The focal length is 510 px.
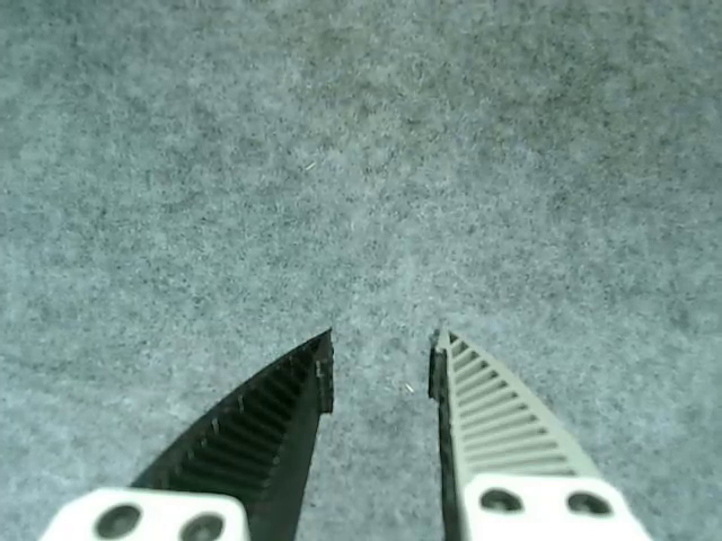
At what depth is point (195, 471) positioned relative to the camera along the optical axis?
8.3cm

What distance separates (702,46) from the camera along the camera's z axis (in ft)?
0.524

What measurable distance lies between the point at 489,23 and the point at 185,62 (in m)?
0.093

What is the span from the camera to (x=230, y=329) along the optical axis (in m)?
0.150

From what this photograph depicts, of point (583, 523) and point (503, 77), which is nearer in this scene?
point (583, 523)

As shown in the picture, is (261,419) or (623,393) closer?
(261,419)

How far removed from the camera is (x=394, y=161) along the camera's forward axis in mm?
154

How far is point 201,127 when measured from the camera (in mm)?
153

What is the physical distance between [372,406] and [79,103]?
125 millimetres

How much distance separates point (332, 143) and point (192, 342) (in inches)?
2.83

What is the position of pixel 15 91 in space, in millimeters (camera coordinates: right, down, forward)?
(-104, -53, 152)

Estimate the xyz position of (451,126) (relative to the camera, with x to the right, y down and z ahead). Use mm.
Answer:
(27, -44, 155)

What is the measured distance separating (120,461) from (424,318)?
97 mm

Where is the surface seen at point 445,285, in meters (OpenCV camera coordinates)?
(0.025, 0.005, 0.152)

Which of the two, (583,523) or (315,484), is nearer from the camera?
(583,523)

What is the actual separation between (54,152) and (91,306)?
4.7 cm

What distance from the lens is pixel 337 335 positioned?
5.92 inches

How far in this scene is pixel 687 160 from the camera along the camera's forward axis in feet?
0.515

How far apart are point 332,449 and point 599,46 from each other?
0.482 feet

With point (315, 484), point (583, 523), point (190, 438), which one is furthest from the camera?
point (315, 484)

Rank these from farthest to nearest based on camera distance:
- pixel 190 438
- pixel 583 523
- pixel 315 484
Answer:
pixel 315 484, pixel 190 438, pixel 583 523

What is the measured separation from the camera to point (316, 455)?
5.85 inches

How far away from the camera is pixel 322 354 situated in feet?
0.403
